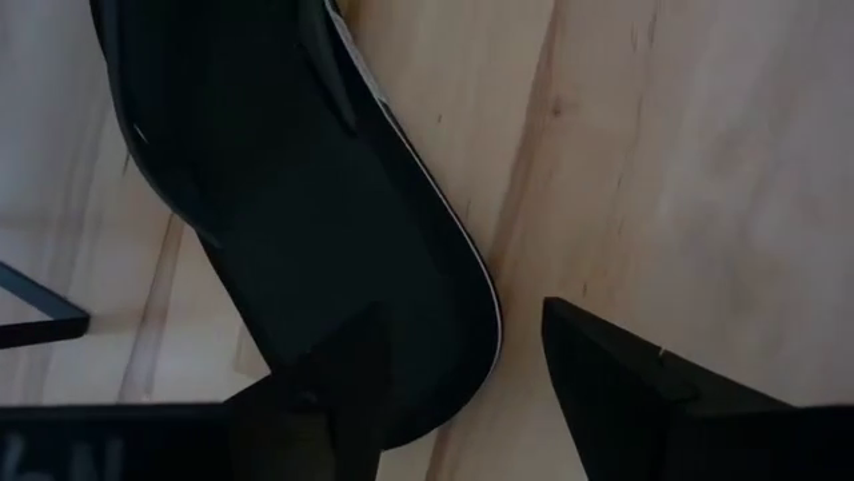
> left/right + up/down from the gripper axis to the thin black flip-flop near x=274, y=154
7.1 centimetres to the left and 3.1 centimetres up
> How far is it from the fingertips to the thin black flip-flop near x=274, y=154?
Around 10.7 centimetres
